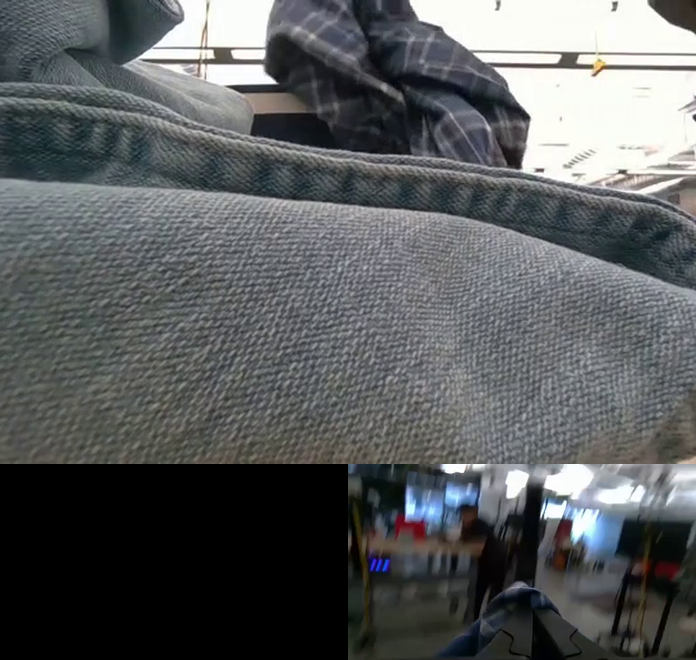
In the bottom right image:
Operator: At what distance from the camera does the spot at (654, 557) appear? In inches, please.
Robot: About 82.9 in.
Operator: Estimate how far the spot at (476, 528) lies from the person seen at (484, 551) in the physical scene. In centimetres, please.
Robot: About 25.7 cm.
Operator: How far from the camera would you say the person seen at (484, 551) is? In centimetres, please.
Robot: About 237.5 cm.
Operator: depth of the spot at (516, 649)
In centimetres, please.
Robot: About 6.1 cm.
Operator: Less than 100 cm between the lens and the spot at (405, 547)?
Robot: No.
